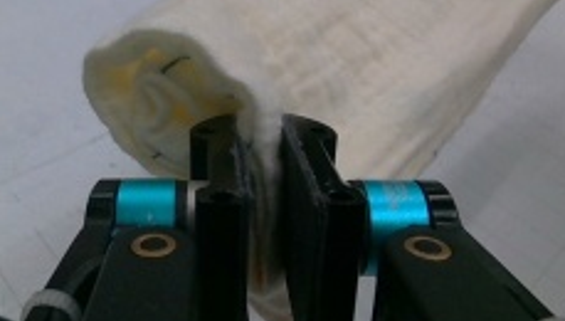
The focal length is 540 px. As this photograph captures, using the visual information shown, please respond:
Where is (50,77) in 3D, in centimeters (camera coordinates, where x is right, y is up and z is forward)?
(-12.5, 4.4, 27.2)

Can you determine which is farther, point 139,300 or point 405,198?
point 405,198

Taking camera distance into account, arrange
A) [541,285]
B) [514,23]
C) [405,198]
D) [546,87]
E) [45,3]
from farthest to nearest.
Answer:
[546,87] → [45,3] → [541,285] → [514,23] → [405,198]

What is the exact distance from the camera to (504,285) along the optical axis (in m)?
0.069

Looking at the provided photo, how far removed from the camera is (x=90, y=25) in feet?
1.022

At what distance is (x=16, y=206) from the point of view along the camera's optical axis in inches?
8.40

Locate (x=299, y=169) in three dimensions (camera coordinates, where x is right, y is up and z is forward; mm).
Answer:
(2, -1, 89)

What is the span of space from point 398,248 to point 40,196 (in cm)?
18.8

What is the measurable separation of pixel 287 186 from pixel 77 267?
41 millimetres

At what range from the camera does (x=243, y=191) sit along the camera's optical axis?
0.081 meters

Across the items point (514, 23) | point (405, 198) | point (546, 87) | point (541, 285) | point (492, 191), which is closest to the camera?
point (405, 198)

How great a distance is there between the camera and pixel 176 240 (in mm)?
71

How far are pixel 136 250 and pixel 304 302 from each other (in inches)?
1.18

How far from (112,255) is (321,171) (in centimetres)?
3.6

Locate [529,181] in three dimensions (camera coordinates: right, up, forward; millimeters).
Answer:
(122, -10, 290)

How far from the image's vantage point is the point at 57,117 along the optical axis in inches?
9.97

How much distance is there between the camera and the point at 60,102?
26.1 centimetres

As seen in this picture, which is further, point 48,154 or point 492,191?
point 492,191

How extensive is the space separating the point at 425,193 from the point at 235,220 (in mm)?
31

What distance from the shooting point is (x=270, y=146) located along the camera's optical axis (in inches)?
4.10

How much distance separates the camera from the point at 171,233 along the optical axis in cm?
7.2

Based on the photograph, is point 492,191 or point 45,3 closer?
point 492,191
